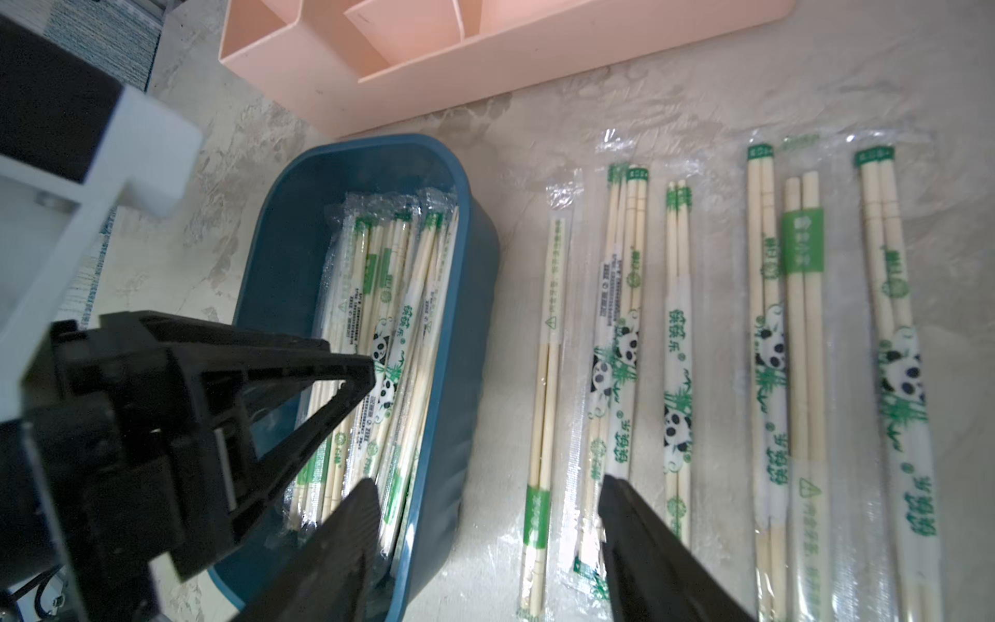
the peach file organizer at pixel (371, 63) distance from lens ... 24.6 cm
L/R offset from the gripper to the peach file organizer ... left: 8.7 cm
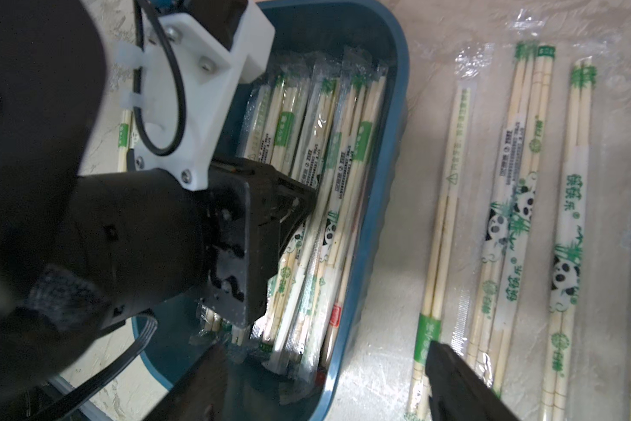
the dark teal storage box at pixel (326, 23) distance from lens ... 19.2 cm
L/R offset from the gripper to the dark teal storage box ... left: 0.3 cm
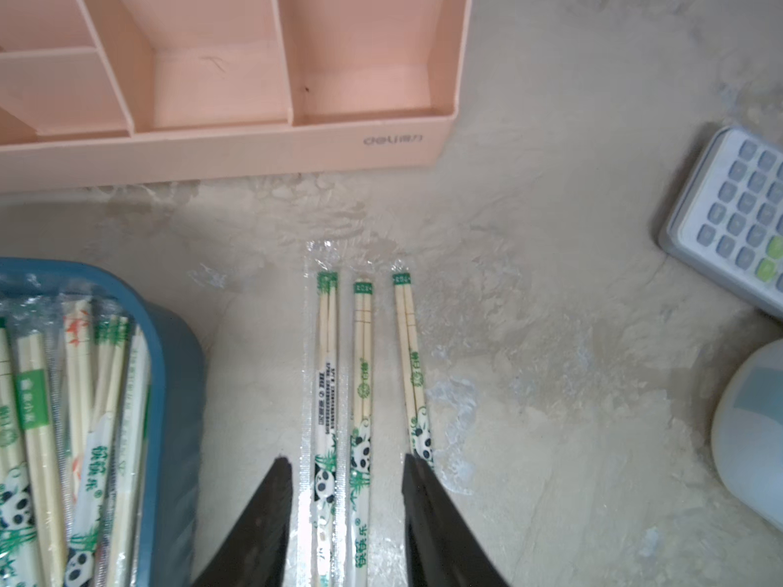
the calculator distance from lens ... 18.9 cm
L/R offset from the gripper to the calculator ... right: 21.1 cm
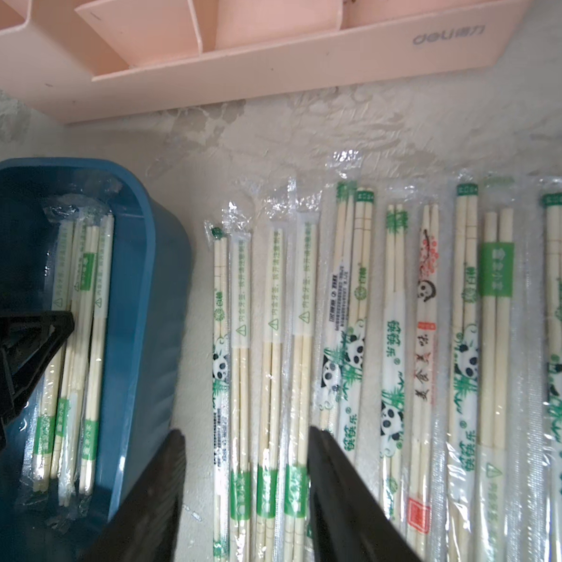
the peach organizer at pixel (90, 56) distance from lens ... 21.2 cm
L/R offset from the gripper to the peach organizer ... left: 10.6 cm
